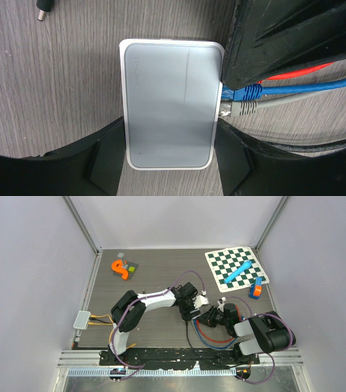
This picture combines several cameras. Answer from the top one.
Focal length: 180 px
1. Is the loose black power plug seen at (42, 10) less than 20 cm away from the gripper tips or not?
Yes.
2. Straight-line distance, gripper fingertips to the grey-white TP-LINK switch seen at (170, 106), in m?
0.027 m.
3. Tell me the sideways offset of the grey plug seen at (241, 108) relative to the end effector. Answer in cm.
5.7 cm to the right.
